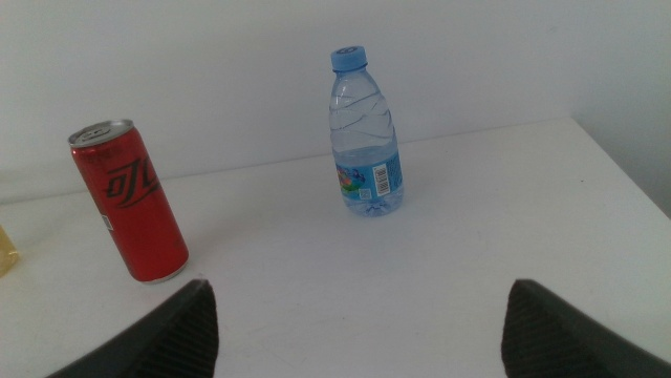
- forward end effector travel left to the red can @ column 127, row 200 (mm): 279
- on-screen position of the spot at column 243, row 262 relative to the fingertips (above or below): above
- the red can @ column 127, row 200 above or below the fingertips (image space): above
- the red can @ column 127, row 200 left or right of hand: left
